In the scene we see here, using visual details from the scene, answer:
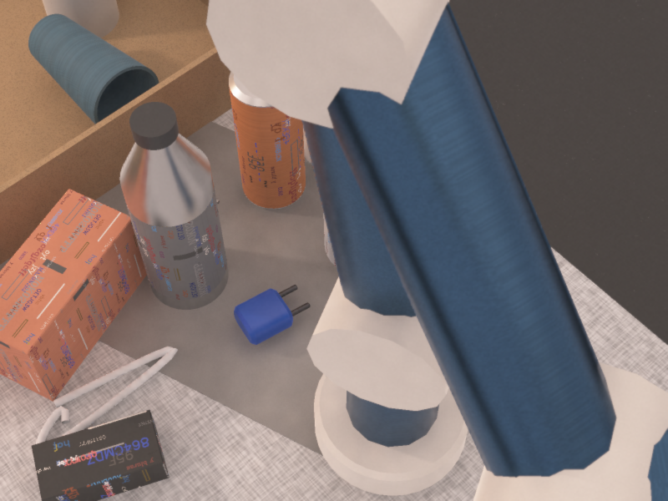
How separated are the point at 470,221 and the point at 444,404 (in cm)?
33.5

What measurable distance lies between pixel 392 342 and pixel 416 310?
0.367 feet

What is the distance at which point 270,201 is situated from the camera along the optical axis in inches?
33.20

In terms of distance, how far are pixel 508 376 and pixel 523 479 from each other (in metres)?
0.05

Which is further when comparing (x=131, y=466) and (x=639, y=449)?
(x=131, y=466)

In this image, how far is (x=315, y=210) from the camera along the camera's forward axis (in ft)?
2.81

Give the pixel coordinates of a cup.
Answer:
(88, 67)

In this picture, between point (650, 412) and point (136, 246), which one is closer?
point (650, 412)

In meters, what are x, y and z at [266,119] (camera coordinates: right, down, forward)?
(-0.049, -0.096, 0.759)

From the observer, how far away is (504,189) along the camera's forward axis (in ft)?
1.36

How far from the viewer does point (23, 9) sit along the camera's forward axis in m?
0.99

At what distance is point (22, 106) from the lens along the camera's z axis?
3.015 ft

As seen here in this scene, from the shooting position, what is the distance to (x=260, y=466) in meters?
0.73

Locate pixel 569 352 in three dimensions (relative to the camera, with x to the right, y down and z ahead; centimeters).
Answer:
(9.7, 4.2, 42.7)

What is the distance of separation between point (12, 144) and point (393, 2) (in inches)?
23.88

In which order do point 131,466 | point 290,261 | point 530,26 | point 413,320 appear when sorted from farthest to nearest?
point 530,26 > point 290,261 > point 131,466 > point 413,320

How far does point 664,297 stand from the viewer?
1.72 meters

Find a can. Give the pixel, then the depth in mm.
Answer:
(267, 149), 788 mm

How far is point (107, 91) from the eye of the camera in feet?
2.96
